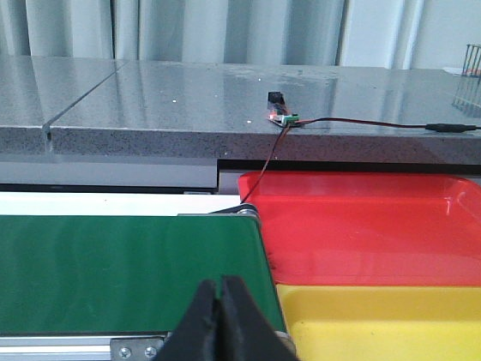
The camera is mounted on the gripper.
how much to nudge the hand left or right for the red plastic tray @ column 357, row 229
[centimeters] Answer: Right: 16.8 centimeters
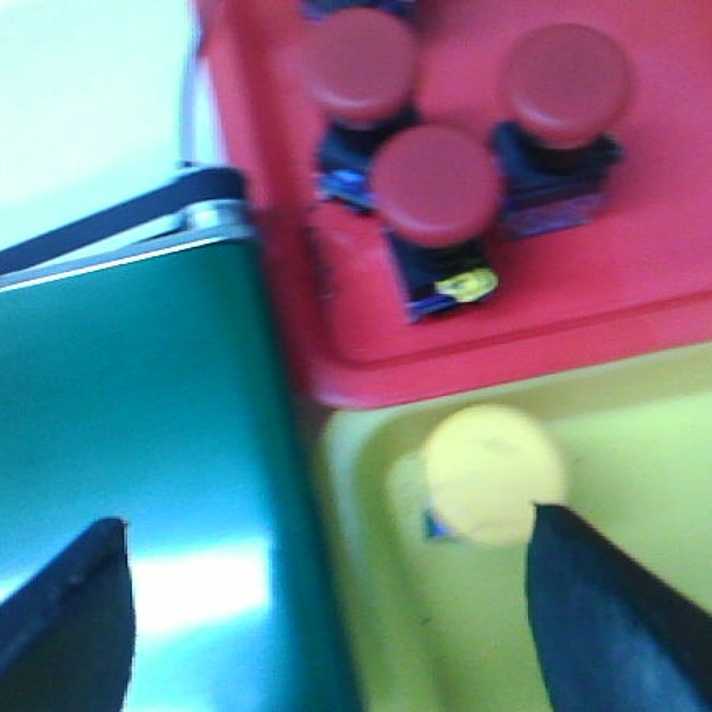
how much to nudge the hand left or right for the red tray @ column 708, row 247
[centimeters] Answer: Right: 14.0 centimeters
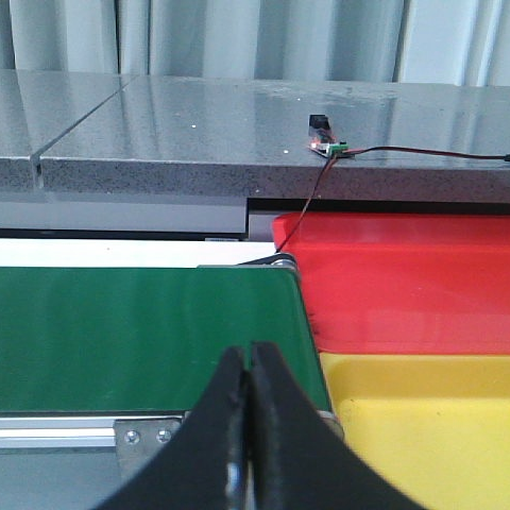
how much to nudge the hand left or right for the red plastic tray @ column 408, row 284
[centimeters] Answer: Right: 15.7 centimeters
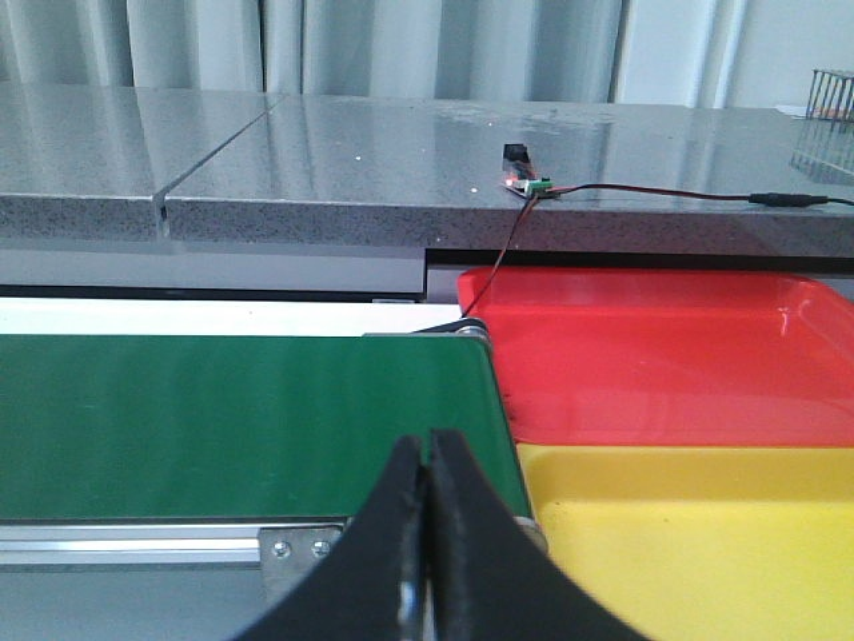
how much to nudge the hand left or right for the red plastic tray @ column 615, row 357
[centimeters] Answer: Right: 14.7 centimeters
